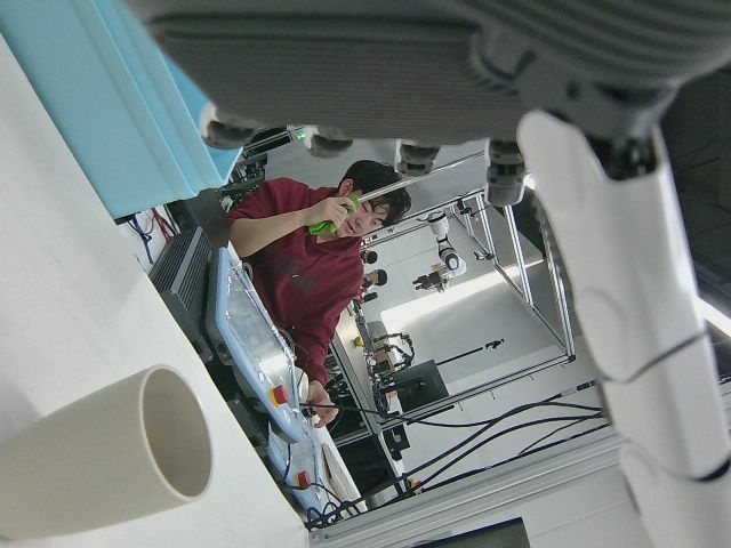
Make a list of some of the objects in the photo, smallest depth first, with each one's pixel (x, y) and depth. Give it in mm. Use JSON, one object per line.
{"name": "white cup", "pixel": [137, 445], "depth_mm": 258}
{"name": "light blue plastic bin", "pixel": [128, 115], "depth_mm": 509}
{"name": "blue and white control panel", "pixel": [241, 330], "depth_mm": 804}
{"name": "blue and white control panel", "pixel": [299, 466], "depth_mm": 1047}

